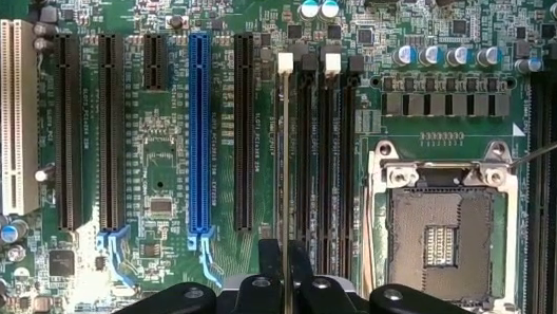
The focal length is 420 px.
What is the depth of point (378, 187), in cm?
19.8
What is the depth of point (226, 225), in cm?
19.9
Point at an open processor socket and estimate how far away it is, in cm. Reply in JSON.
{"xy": [442, 237], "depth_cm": 19.9}
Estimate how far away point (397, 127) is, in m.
0.199
